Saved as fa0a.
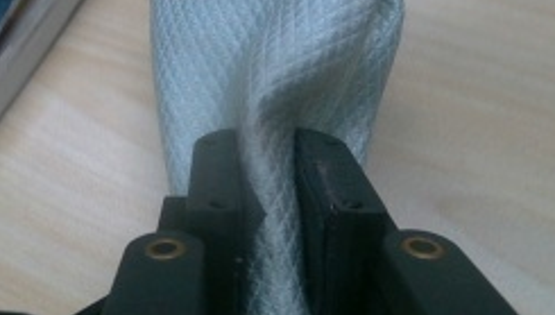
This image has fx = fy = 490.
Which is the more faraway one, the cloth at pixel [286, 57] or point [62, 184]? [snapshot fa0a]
Point [62, 184]

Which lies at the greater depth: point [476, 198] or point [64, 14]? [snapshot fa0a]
Point [64, 14]

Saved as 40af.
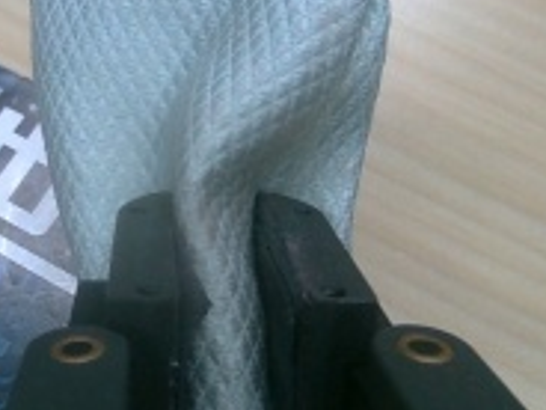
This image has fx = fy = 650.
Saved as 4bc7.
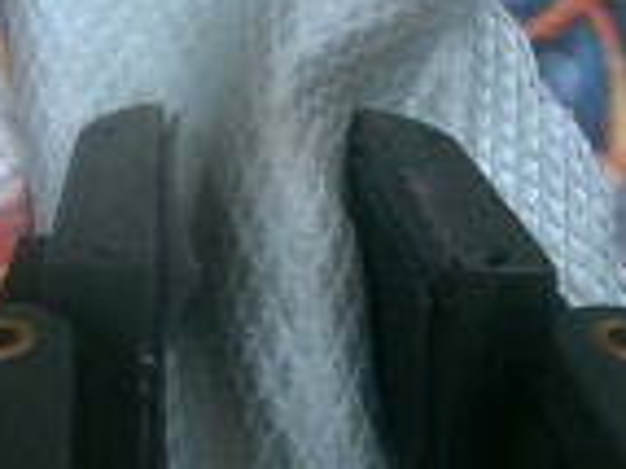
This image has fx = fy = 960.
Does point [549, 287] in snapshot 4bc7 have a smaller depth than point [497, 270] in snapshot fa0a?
Yes

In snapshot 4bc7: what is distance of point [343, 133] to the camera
9.0 cm

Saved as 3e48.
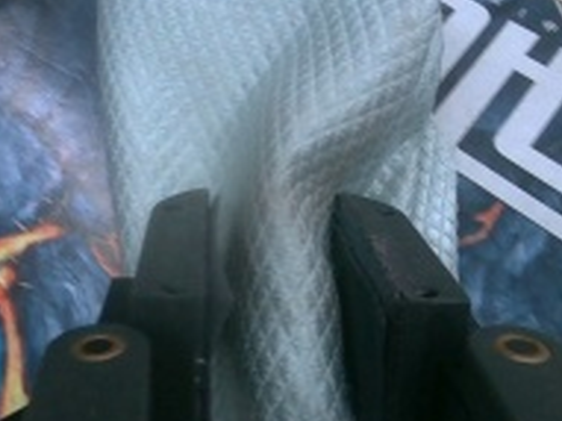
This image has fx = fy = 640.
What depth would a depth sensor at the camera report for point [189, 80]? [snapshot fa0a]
11.4 cm

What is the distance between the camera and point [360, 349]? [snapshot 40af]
7.9 cm

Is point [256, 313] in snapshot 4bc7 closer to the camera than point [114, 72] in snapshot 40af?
Yes

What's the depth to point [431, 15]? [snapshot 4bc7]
9.3 cm

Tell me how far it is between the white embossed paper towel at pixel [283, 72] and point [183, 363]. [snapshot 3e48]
5.1 cm

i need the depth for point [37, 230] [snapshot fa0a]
13.4 cm

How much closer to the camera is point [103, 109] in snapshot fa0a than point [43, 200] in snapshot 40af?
2.9 cm

